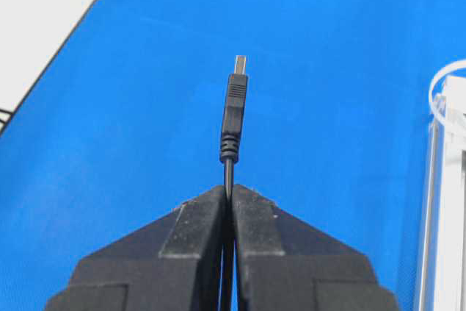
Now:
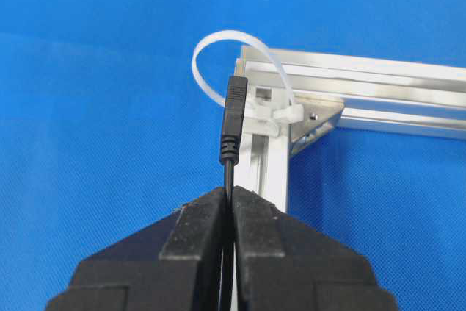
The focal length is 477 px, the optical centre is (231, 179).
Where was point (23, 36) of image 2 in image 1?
[245, 45]
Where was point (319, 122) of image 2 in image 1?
out of view
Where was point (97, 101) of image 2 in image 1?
[308, 107]
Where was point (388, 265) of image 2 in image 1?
out of view
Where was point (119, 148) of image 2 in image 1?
[328, 148]
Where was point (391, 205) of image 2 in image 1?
out of view
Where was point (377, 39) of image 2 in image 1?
out of view
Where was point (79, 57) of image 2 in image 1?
[292, 69]
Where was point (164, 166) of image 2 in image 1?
[367, 168]
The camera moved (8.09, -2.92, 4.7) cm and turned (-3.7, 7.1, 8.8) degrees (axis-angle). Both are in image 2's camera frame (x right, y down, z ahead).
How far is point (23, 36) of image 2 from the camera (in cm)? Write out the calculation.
Same point in image 1: (245, 45)
Lens distortion: small
Without the rotation = (245, 45) rotated by (3.7, -7.1, -8.8) degrees = (162, 14)
Shift in x = 162 - 23 = 139 px
Pixels from centre = 162 - 231 = -69 px
Depth = (focal length × move right - pixels from centre × move ahead) / shift = (477 × 8.09 - (-69) × 4.7) / 139 = (3858.93 - (-324.3)) / 139 = 4183.23 / 139 = 30.1 cm
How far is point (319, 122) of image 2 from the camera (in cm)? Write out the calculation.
Same point in image 1: out of view, so can't triangulate
Depth ≈ 24.8 cm
